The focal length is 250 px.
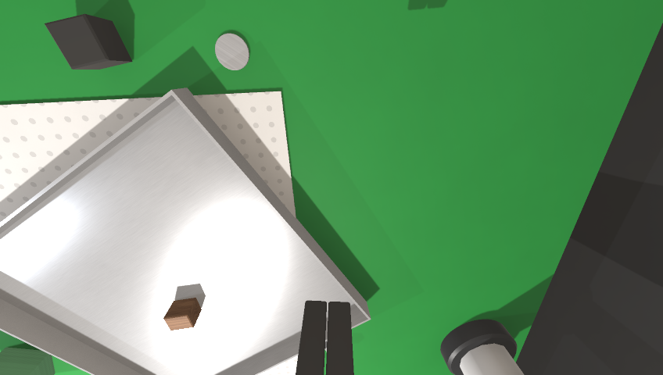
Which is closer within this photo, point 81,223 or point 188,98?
point 188,98

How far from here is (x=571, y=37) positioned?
18.3cm

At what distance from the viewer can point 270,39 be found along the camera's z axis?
16.8 centimetres

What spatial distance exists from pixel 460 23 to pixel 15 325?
0.463 metres

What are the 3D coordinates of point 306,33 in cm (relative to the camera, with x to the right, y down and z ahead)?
(-1.7, -10.5, 16.8)

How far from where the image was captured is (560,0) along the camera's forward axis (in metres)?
0.173

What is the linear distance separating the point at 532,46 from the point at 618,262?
1.036 feet

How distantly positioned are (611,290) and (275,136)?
460 mm

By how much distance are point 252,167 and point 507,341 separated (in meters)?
0.358

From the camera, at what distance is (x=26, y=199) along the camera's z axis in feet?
0.649

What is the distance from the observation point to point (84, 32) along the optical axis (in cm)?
13.9

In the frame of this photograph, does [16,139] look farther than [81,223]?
No

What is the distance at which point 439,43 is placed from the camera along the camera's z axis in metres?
0.177

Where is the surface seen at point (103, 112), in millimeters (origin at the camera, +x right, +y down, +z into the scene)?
(-162, -53, 176)

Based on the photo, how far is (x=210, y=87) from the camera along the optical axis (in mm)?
177

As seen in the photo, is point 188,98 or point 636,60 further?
point 636,60

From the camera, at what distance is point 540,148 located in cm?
21.9
